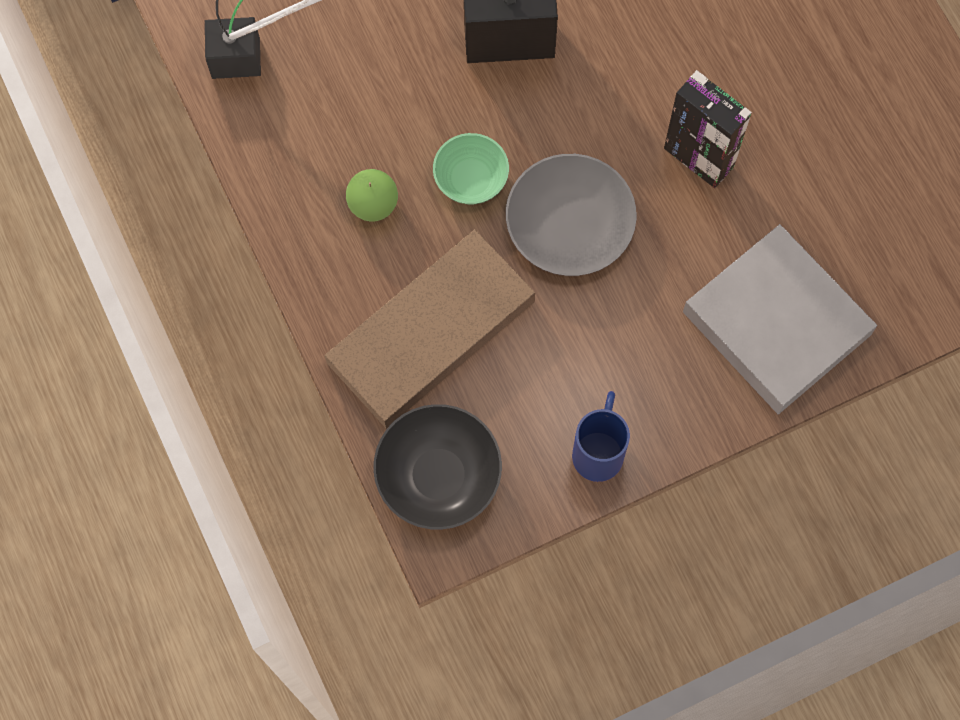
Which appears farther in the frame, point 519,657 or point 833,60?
point 519,657

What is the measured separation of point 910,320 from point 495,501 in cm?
59.2

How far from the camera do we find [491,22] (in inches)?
93.69

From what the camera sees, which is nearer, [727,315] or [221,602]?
[727,315]

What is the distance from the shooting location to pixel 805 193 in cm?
243.4

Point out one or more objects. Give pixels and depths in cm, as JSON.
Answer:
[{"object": "box", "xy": [779, 318], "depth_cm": 233.8}]

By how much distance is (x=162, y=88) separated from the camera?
3.377 metres

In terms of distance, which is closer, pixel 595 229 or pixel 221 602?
pixel 595 229

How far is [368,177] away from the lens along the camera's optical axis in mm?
2378

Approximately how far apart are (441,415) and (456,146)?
1.225 ft

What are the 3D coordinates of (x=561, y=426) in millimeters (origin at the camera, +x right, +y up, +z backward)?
(104, -85, -2343)

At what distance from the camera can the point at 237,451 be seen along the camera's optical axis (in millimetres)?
3177

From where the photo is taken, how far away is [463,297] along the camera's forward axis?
92.65 inches

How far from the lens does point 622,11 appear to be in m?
2.513

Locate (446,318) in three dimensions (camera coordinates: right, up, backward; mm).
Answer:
(-43, 53, -2345)

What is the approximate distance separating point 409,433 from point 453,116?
45.1 cm

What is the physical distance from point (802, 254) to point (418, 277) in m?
0.497

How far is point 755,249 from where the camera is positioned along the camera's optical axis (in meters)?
2.366
